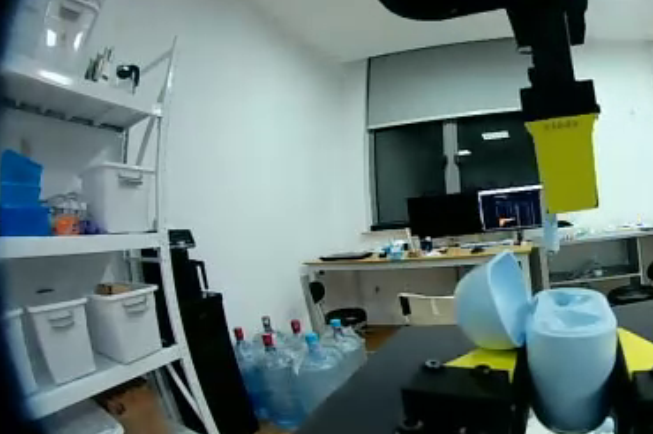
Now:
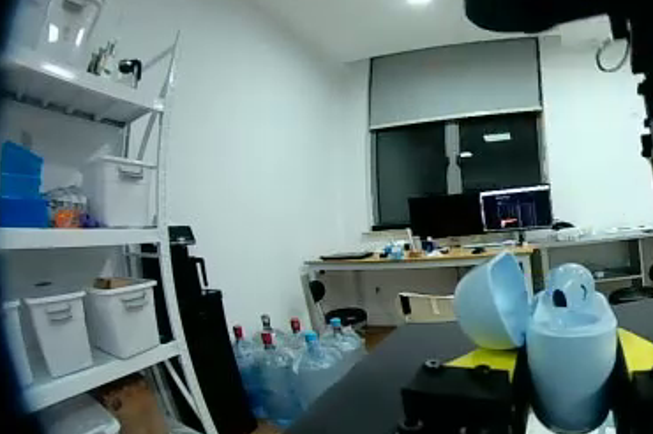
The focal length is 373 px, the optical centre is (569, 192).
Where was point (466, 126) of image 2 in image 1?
[464, 125]
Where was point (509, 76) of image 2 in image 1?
[505, 76]
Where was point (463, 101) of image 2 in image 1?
[460, 100]
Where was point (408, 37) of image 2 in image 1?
[405, 37]
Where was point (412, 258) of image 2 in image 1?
[411, 258]
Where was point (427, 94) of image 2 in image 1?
[425, 94]
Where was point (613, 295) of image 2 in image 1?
[612, 294]
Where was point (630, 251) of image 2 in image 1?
[629, 249]
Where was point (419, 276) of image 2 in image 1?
[418, 276]
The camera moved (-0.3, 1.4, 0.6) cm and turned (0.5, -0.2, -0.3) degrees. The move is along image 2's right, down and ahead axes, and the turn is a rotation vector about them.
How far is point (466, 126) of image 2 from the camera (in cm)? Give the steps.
In image 1: (464, 125)
Lens distortion: small
Corrected for the turn = (464, 125) rotated by (-0.5, 0.2, 0.3) degrees = (466, 128)
Shift in y = 128 − 126 = 2 px, too small to triangulate
Depth by eye ≈ 313.1 cm
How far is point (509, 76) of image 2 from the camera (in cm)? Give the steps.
In image 1: (505, 76)
Lens distortion: small
Corrected for the turn = (505, 76) rotated by (-0.5, 0.2, 0.3) degrees = (507, 79)
Shift in y = 79 − 76 = 3 px, too small to triangulate
Depth by eye ≈ 311.0 cm
